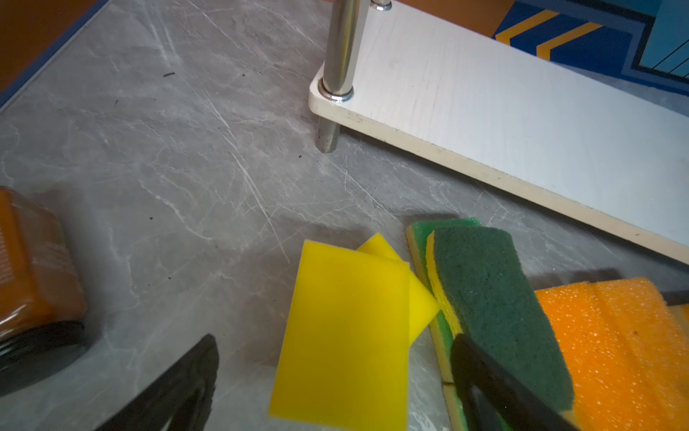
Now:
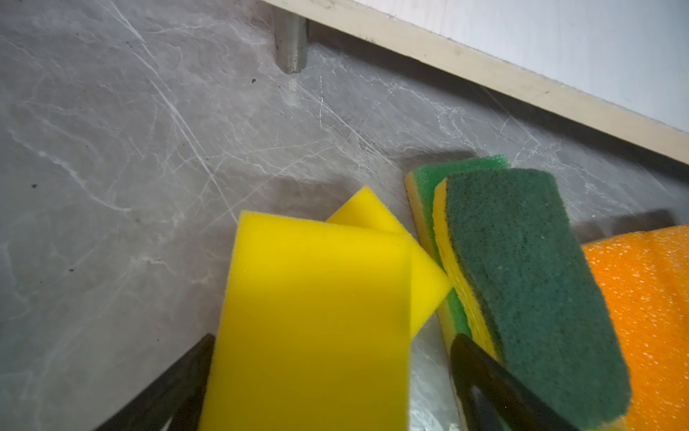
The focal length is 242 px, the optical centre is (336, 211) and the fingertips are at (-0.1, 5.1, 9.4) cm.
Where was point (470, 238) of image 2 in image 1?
[450, 271]
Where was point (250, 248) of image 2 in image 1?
[309, 263]
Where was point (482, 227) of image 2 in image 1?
[458, 264]
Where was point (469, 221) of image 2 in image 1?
[449, 260]
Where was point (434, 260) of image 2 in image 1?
[427, 288]
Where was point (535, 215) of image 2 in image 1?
[495, 259]
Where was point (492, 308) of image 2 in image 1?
[466, 320]
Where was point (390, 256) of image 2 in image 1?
[396, 276]
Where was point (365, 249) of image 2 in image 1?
[380, 268]
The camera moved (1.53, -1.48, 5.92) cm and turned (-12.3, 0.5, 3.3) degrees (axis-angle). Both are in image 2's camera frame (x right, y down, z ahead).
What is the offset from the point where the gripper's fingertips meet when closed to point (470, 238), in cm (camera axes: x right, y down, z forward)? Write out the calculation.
Match in image 1: (450, 271)
Lens distortion: small, but non-square pixels can throw off triangulation
Depth ≈ 12.0 cm
Right of the camera = (x - centre x) · depth / focal length = (470 - 336) · 12.0 / 242 = 6.6 cm
Down from the camera = (y - centre y) · depth / focal length = (238 - 211) · 12.0 / 242 = 1.3 cm
From the fingertips = (right, down, depth) - fingertips = (6.6, 1.3, 12.0) - (-0.1, 5.1, 9.4) = (6.7, -3.8, 2.6) cm
Between the fingers? no
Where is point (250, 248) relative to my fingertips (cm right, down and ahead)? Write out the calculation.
Match in image 1: (309, 263)
Lens distortion: small
With the camera's turn undone = (309, 263) rotated by (12.3, -0.5, -3.3) degrees = (309, 212)
Parallax in x = 309 - 250 = 59 px
Pixels from centre = 309 - 336 = -27 px
Depth = (focal length · move right - pixels from centre · move ahead) / parallax = (242 · 1.53 - (-27) · 5.92) / 59 = (370.26 - (-159.84)) / 59 = 530.1 / 59 = 9.0 cm
Right of the camera = (x - centre x) · depth / focal length = (250 - 336) · 9.0 / 242 = -3.2 cm
Down from the camera = (y - centre y) · depth / focal length = (248 - 211) · 9.0 / 242 = 1.4 cm
From the fingertips = (right, down, depth) - fingertips = (-3.2, 1.4, 9.0) - (-0.1, 5.1, 9.4) = (-3.1, -3.7, -0.4) cm
Between the fingers? no
